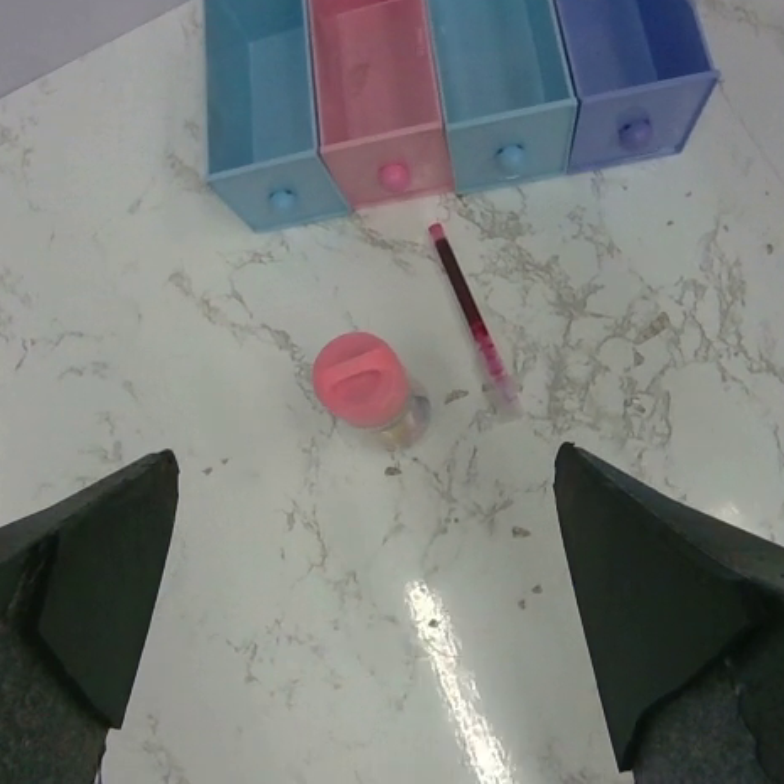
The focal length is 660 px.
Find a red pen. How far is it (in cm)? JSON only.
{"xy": [489, 358], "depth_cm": 41.4}
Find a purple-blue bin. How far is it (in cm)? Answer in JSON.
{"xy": [621, 91], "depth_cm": 36.2}
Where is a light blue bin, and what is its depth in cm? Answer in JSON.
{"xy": [504, 76], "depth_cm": 45.9}
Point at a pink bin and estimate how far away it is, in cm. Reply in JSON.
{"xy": [378, 96], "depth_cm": 47.9}
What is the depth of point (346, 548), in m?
0.412
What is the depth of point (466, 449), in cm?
41.1
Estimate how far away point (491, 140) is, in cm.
39.3
